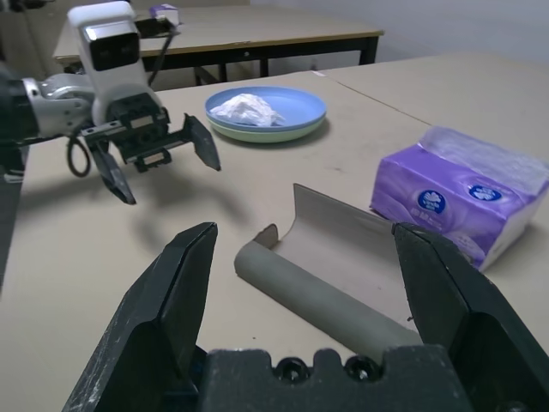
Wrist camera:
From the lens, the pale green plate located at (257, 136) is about 469 mm away.
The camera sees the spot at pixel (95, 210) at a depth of 355 mm.
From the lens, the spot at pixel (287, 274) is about 256 mm away.
